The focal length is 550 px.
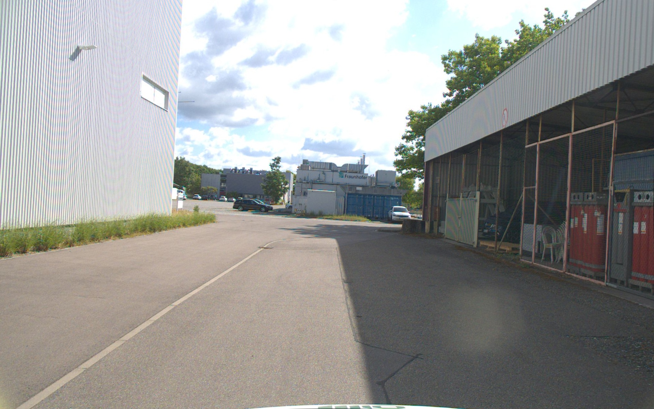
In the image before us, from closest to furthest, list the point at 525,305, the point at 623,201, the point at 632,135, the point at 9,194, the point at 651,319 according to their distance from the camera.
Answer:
the point at 651,319, the point at 525,305, the point at 623,201, the point at 9,194, the point at 632,135

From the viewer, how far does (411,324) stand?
7092 mm

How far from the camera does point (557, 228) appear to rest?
16.2 m

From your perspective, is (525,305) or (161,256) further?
(161,256)

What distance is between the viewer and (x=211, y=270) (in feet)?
40.1

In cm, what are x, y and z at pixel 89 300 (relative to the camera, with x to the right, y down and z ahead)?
(-352, 136, 795)

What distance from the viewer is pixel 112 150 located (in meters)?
22.5

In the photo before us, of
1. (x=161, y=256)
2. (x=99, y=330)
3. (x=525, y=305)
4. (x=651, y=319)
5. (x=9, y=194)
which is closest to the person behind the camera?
(x=99, y=330)

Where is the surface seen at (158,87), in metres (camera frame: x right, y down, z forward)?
(-8.95, -5.58, 28.30)

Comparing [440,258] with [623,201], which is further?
[440,258]

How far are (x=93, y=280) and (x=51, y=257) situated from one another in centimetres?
324

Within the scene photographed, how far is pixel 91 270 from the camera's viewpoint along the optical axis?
1068cm

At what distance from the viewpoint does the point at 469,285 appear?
10.9 m

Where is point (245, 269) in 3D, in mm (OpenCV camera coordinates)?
(-2010, 1502, 12747)

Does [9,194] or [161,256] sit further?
[9,194]

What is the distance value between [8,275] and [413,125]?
1242 inches

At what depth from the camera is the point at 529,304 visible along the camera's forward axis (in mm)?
8841

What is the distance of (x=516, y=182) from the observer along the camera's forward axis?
31347 mm

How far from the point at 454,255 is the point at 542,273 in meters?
5.11

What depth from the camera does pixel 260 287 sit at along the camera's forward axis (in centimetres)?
982

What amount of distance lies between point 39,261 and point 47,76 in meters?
8.02

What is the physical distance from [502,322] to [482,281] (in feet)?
14.4

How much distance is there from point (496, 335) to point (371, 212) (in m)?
53.3
